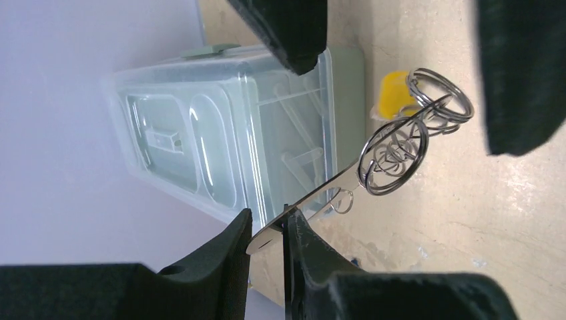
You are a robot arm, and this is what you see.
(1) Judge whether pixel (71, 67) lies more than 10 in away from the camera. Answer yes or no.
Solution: yes
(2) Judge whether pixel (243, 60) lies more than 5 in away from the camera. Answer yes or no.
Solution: yes
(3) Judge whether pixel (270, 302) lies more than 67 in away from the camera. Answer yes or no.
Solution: no
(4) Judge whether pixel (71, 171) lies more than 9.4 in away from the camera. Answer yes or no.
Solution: yes
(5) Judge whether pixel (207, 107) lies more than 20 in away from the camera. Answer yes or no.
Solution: no
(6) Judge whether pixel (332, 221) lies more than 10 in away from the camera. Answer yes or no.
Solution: yes
